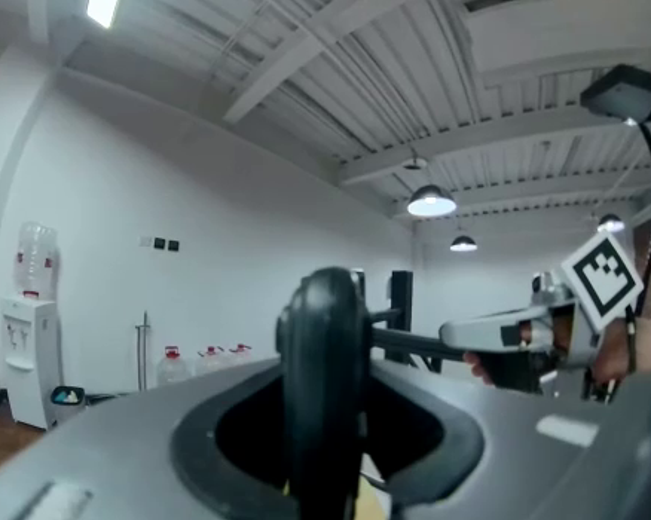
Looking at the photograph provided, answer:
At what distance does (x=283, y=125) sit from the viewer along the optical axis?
232.9cm

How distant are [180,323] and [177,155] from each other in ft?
4.776

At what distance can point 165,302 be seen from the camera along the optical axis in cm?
156.4

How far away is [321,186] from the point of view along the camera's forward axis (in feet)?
9.935

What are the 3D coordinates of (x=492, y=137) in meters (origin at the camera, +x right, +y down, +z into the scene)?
(1.808, -1.306, 1.918)

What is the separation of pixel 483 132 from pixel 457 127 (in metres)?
0.305

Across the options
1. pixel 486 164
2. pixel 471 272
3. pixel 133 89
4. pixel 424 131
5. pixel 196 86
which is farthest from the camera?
pixel 471 272

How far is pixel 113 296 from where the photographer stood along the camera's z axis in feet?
4.117

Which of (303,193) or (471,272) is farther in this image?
(471,272)

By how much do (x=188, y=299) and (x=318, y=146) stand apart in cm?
236.6

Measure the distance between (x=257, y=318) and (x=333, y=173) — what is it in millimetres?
2279

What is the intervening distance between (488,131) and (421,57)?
118.3 centimetres

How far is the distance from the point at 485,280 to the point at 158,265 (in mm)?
5126

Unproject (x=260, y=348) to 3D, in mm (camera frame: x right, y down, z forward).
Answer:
(-681, 944, 2239)

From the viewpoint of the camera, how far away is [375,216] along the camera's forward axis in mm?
4178

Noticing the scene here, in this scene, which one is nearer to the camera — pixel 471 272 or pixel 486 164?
pixel 486 164

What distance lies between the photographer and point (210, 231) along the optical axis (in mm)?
1885

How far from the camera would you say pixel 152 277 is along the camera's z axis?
1.492 metres

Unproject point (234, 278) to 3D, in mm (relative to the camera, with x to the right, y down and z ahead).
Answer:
(-879, 182, 2057)

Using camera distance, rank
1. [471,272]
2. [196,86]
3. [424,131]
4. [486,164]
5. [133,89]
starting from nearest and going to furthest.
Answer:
[133,89] → [196,86] → [424,131] → [486,164] → [471,272]

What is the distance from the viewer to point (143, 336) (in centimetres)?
139.7

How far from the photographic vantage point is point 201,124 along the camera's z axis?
1764 millimetres
